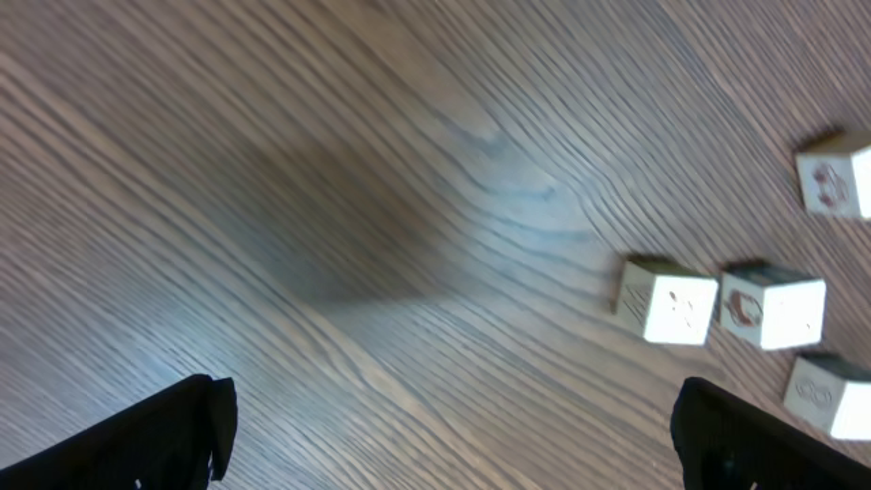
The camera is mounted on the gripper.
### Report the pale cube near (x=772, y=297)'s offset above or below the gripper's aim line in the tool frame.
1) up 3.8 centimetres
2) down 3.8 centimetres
2) down 3.8 centimetres

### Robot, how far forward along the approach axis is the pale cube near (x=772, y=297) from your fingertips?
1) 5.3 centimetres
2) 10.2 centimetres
2) 10.2 centimetres

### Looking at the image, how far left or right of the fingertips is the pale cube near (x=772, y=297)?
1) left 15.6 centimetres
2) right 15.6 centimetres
2) right 15.6 centimetres

